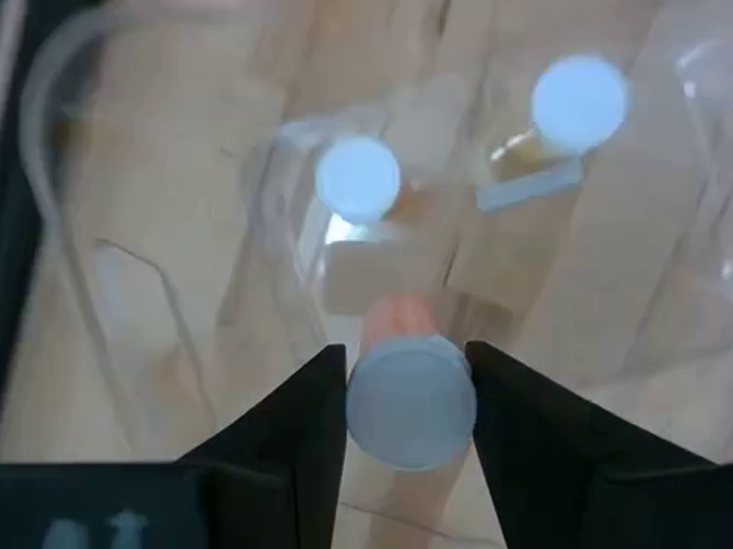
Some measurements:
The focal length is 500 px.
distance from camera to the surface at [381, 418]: 93 millimeters
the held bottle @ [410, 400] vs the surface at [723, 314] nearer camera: The held bottle @ [410, 400]
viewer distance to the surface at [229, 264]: 232 millimeters
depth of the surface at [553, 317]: 216 millimeters
